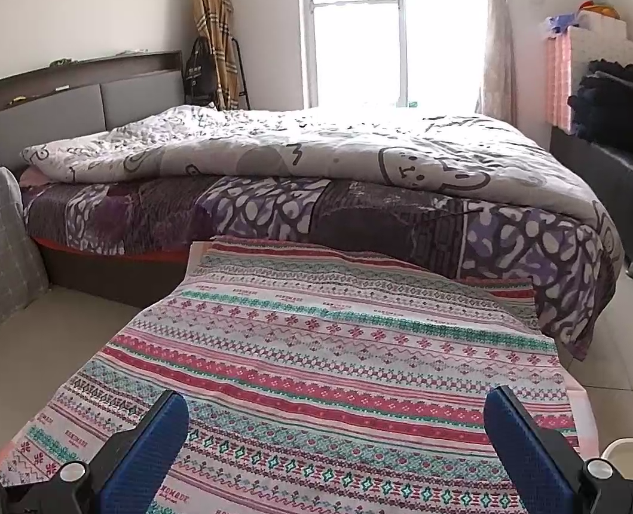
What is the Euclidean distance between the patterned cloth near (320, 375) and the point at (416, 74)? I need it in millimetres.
roughly 2523 mm

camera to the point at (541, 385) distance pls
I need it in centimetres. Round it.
roughly 35 cm

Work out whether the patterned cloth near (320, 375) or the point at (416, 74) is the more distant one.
the point at (416, 74)

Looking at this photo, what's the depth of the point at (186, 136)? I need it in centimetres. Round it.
roughly 155 cm

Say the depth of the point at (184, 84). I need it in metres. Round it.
roughly 2.26 m

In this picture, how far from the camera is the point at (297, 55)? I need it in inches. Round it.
roughly 98 in

